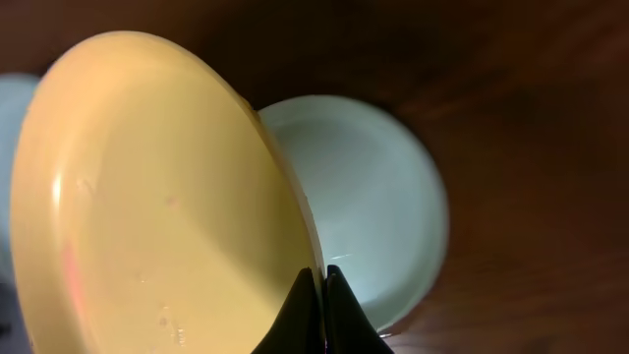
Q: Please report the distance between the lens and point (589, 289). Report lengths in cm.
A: 22.7 centimeters
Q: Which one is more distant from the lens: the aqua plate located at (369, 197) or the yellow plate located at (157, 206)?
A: the aqua plate
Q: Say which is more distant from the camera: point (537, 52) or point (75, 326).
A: point (537, 52)
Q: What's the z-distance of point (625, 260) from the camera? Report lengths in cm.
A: 22.3 centimeters
